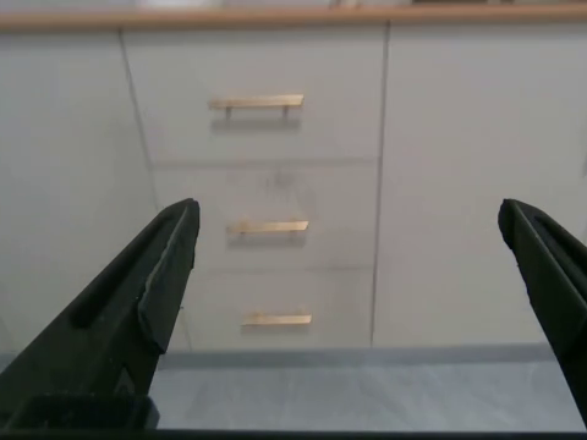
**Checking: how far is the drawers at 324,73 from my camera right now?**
Close to 63.6 cm.

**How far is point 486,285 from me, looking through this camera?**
About 82.9 cm from the camera.

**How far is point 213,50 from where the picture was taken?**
Roughly 62.6 cm from the viewpoint.

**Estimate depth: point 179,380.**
I'd say 94.7 cm.

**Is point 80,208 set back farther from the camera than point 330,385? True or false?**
False.

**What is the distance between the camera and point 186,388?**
Roughly 92.8 cm from the viewpoint.

